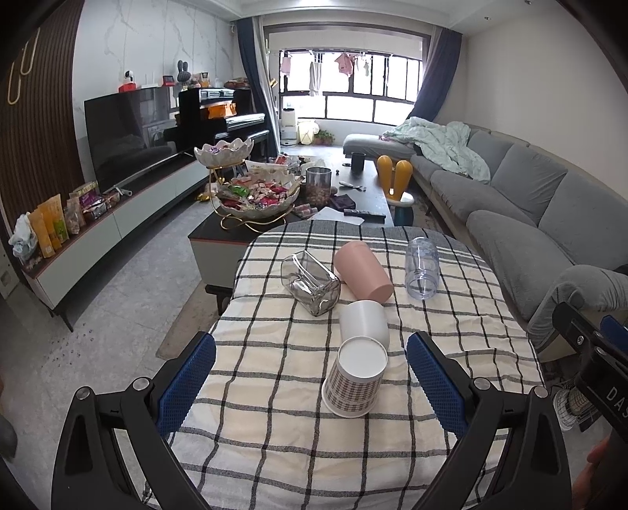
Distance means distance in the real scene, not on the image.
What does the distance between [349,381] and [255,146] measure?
130.17 inches

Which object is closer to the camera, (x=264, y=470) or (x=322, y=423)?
(x=264, y=470)

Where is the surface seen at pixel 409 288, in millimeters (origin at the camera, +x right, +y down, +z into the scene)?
(175, 39, 405)

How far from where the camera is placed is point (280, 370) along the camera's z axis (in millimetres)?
305

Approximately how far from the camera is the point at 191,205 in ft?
6.396

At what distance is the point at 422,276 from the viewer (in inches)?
15.43

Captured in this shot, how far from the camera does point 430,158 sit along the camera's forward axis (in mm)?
1813

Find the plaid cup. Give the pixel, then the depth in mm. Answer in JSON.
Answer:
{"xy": [354, 377], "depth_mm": 211}

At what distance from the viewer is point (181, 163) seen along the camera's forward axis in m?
1.804

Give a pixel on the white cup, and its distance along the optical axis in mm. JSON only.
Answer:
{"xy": [364, 321], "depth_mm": 307}

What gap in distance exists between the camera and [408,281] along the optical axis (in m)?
0.404

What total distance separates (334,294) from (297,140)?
472.2 cm

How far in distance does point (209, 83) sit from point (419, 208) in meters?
2.704

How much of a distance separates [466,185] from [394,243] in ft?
3.968

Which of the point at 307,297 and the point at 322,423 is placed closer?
the point at 322,423

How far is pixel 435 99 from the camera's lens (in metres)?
2.398

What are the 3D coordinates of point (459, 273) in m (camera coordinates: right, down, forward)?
(0.334, 0.015, 0.474)

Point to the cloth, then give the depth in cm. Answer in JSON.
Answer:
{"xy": [275, 432], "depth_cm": 23.4}

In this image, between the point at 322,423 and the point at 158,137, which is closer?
the point at 322,423

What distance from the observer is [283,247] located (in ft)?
1.755
